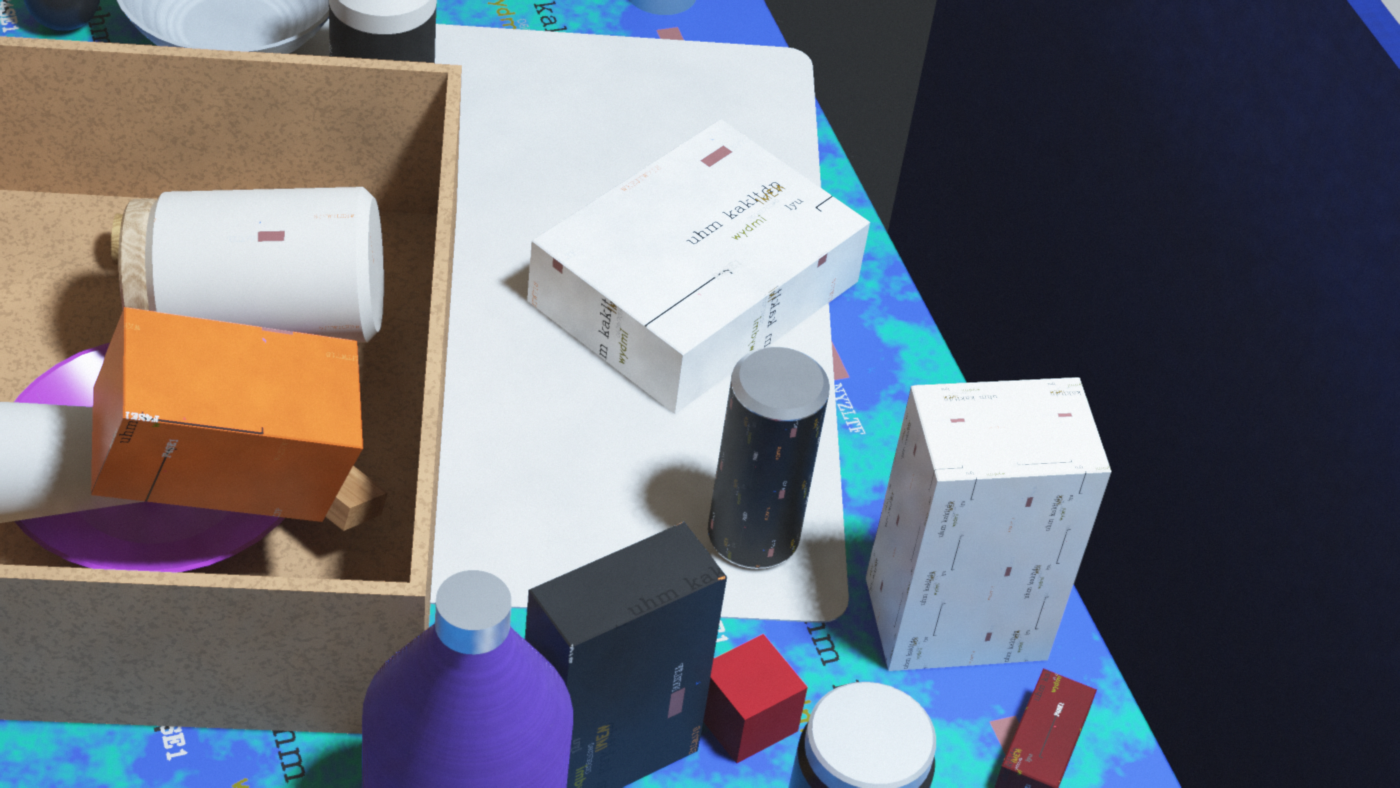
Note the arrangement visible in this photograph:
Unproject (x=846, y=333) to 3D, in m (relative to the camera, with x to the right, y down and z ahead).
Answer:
(0.090, -0.037, 1.543)

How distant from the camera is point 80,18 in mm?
1642

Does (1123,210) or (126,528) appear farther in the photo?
(1123,210)

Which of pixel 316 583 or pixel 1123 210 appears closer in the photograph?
pixel 316 583

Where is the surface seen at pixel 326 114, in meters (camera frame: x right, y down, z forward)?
(-0.226, -0.169, 1.509)

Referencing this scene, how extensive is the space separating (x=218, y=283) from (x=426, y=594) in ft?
0.81

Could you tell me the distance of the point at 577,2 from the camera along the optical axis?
1.74 metres

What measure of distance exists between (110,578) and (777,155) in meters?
0.60

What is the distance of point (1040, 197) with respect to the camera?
1.87m

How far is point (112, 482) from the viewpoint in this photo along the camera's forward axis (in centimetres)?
126.1

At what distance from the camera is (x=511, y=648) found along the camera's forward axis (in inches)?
39.61

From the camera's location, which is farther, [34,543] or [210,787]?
[34,543]

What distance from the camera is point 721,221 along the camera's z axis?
59.86 inches

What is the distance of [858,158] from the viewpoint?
2.74 meters

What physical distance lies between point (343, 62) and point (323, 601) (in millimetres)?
396

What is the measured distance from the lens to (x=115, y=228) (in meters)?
1.50

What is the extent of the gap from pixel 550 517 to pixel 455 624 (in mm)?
442
